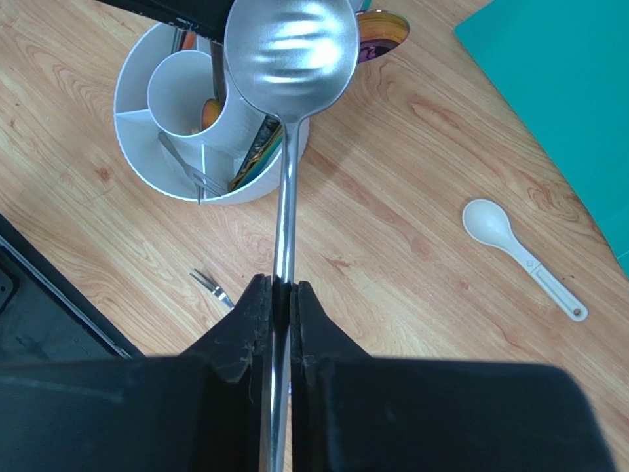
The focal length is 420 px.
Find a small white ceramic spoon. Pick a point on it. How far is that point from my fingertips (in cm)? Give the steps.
Where the fingertips would meet: pixel (284, 283), depth ≈ 14.9 cm
Small white ceramic spoon: pixel (485, 217), depth ≈ 35.7 cm
Forward = object depth - fingertip depth = 35.7 - 14.9 = 20.8 cm
Right of the fingertips ≈ 17.0 cm
Down from the fingertips ≈ -3.2 cm
Distance = sqrt(forward^2 + right^2 + down^2) = sqrt(20.8^2 + 17.0^2 + (-3.2)^2) = 27.1 cm
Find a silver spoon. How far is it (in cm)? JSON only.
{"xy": [289, 37], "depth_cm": 14.8}
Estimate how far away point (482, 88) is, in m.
0.367
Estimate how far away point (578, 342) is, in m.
0.353
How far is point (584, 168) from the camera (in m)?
0.344
